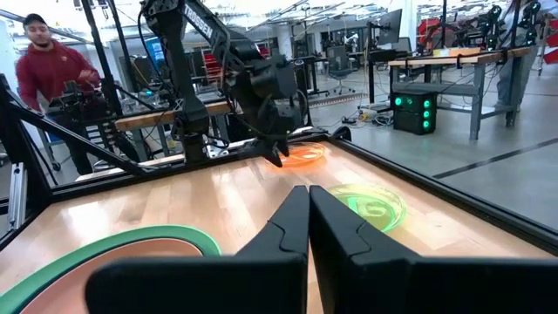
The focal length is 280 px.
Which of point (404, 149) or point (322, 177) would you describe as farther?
point (404, 149)

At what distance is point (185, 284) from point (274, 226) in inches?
1.54

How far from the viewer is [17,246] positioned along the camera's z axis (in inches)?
19.86

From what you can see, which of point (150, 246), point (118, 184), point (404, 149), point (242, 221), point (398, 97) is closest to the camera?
point (150, 246)

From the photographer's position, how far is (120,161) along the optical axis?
2.374 ft

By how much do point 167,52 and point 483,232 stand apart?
26.83 inches

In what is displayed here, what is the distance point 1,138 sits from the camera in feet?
2.018

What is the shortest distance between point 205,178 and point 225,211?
197 millimetres

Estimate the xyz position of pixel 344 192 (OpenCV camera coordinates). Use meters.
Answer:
(0.120, 0.065, 0.510)

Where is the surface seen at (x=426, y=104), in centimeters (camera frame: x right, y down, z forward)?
(165.0, -58.0, 311.2)

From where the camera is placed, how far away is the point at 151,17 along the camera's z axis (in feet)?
2.051

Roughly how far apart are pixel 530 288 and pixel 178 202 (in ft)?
1.967

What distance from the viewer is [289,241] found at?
0.211 ft

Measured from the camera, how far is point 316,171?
0.631 m

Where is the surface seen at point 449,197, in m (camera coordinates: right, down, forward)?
(0.272, 0.066, 0.444)

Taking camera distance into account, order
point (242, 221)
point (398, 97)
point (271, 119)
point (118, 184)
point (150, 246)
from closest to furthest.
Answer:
1. point (150, 246)
2. point (242, 221)
3. point (271, 119)
4. point (118, 184)
5. point (398, 97)

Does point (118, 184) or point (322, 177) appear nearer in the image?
point (322, 177)

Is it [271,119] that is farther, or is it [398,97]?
[398,97]

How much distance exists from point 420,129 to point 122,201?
3.277m

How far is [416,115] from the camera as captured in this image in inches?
126.78

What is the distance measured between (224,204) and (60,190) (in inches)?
18.41

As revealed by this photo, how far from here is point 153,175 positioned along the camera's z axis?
28.66 inches

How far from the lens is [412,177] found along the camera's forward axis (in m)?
0.518
